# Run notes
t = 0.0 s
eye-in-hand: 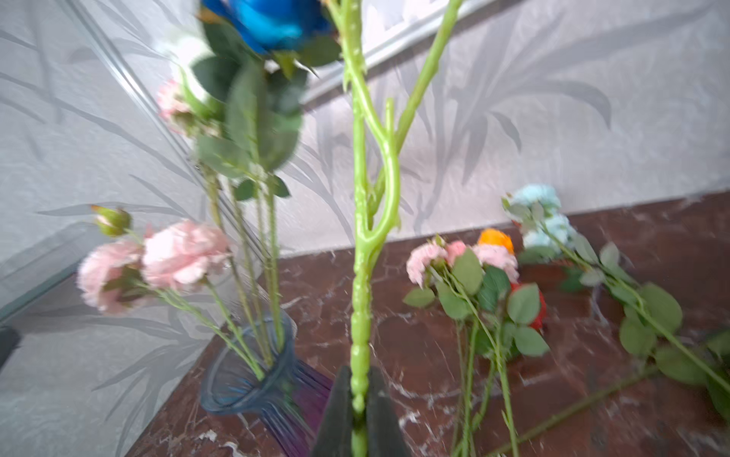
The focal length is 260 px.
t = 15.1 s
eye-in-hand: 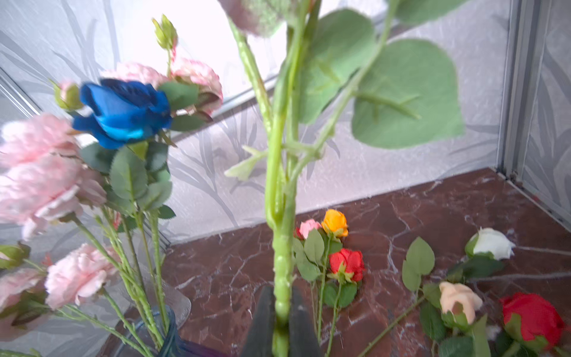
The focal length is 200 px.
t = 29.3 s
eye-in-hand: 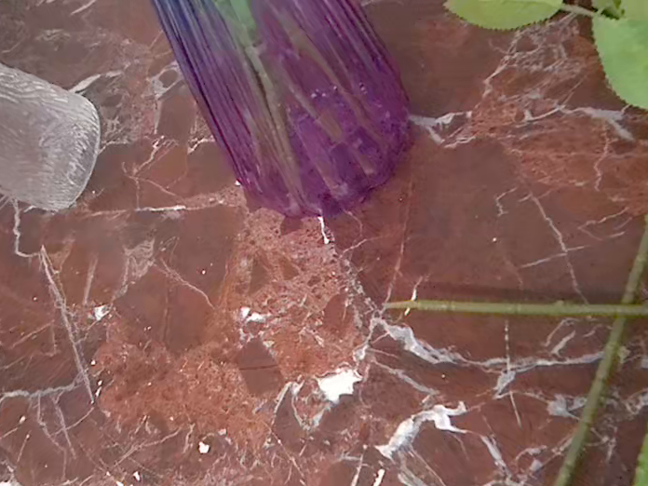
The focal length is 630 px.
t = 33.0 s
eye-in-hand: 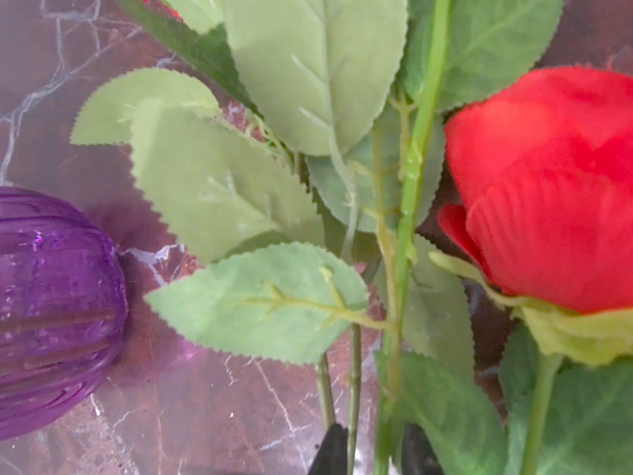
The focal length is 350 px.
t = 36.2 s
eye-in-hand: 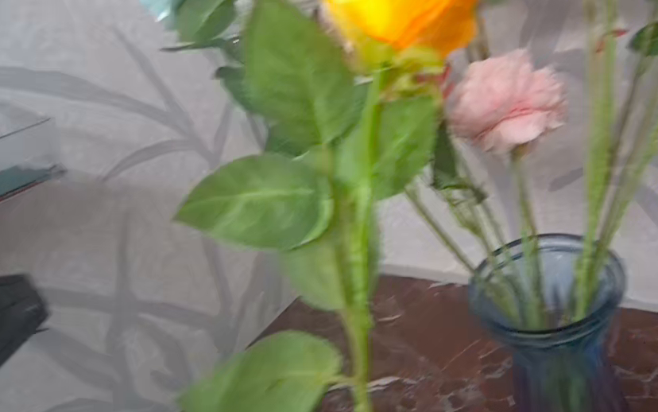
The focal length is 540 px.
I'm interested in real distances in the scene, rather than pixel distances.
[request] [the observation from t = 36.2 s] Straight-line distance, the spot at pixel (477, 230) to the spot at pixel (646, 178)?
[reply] 30.4 cm
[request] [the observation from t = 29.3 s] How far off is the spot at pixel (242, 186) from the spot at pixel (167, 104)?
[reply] 11.8 cm
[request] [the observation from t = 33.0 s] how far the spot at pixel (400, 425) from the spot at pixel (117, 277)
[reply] 15.1 cm
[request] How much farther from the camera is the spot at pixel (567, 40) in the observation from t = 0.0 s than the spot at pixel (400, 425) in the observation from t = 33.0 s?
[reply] 28.6 cm
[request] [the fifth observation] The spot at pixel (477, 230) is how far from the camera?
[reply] 35.6 cm
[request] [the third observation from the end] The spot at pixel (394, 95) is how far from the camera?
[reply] 33.5 cm
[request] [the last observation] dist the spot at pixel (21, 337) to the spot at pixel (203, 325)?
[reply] 65.5 cm
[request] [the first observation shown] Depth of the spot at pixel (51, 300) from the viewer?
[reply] 54.2 cm
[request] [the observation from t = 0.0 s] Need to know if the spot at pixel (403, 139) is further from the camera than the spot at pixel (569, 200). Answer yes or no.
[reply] no
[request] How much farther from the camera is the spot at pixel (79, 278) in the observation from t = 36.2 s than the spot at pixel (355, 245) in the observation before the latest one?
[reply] 63.1 cm
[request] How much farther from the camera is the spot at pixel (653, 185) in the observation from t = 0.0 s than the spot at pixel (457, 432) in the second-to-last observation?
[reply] 34.5 cm
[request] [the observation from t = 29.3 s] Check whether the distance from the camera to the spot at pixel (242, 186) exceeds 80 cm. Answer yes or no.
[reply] no
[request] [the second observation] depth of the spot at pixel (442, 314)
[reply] 30.5 cm
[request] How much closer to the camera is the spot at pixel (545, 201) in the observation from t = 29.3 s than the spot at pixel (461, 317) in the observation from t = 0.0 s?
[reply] 5.7 cm
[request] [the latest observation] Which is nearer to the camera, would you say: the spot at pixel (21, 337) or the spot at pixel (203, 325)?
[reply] the spot at pixel (21, 337)
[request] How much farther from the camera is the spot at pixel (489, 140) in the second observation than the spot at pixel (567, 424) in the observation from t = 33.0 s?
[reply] 39.2 cm
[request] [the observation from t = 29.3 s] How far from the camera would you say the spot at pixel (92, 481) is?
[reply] 33.4 cm
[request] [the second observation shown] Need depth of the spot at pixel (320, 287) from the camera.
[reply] 44.5 cm
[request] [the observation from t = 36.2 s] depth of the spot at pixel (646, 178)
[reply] 53.3 cm
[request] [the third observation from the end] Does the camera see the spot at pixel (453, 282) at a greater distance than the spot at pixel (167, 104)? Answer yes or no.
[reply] no
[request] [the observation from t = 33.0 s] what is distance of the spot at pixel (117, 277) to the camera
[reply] 18.6 cm
